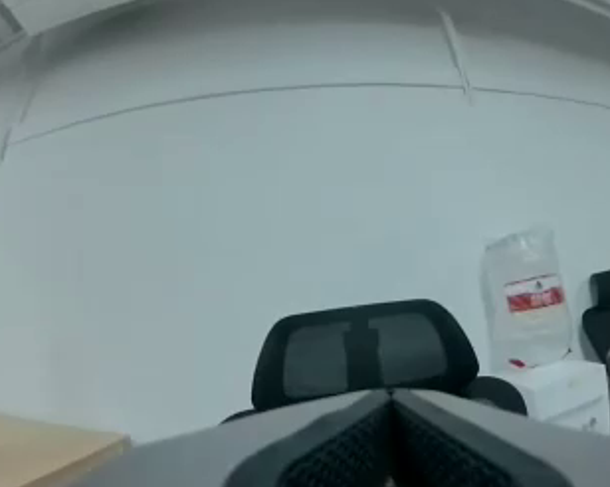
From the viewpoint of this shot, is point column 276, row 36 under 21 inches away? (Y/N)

N

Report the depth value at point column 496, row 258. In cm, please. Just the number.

81.8

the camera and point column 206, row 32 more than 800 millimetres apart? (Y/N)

Y

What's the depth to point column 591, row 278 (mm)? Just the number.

847

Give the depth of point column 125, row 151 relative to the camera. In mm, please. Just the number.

1212

